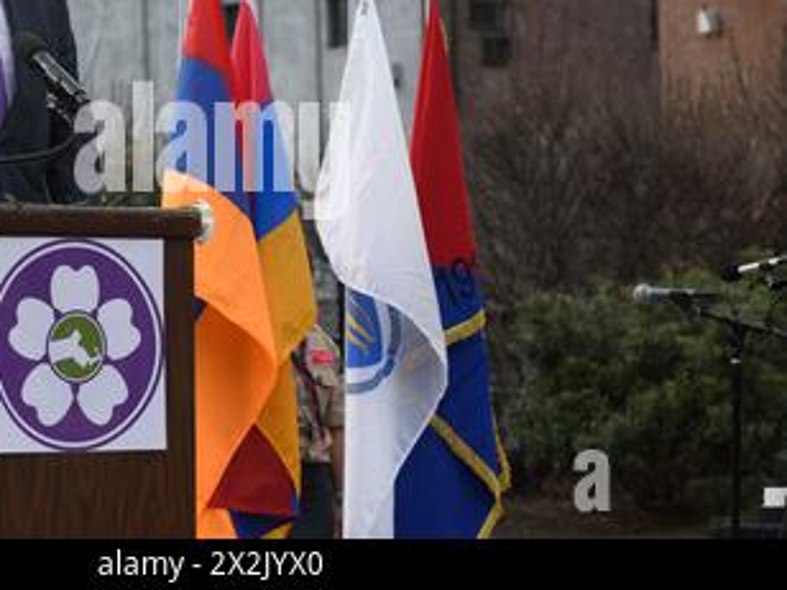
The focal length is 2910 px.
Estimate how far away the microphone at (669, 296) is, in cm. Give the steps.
Opposite edges: (631, 291), (718, 298)
Actual size across the line of sight ≈ 35.2 cm
Apparent size = √((718 − 631)² + (298 − 291)²) = 87 px
Depth = focal length × actual size ÷ apparent size = 2910 × 35.2 ÷ 87 = 1177.4 cm
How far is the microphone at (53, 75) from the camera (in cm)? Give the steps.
Opposite edges: (17, 36), (82, 107)
Actual size across the line of sight ≈ 22.1 cm
Apparent size = √((82 − 17)² + (107 − 36)²) = 96 px
Depth = focal length × actual size ÷ apparent size = 2910 × 22.1 ÷ 96 = 669.9 cm
